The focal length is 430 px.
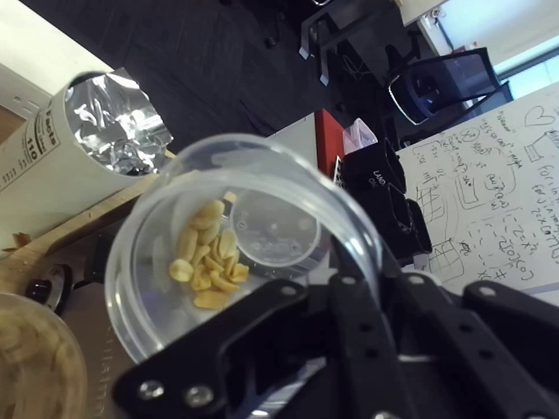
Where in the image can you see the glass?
(21, 348)

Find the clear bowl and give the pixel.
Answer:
[278,227]

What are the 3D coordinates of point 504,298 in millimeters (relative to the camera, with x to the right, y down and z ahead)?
(61, 24, 116)

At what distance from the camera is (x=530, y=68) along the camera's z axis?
14.085 feet

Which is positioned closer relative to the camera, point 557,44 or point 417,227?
point 417,227

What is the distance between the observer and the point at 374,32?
11.876ft

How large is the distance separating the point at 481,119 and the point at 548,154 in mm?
323

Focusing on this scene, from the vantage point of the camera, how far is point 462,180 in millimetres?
1678

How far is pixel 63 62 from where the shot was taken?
0.41 m

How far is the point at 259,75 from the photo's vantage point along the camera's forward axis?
8.559ft

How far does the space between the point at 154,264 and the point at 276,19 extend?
316.4 centimetres

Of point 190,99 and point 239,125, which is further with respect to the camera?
point 239,125

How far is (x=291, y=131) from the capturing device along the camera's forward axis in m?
1.73

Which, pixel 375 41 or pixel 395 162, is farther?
pixel 375 41

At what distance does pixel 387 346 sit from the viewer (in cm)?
9.0

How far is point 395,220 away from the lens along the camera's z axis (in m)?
1.44

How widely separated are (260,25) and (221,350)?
2.99 metres

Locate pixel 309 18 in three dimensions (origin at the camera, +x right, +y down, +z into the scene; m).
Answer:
(0.222, -1.408, 3.156)

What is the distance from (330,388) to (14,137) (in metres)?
0.26
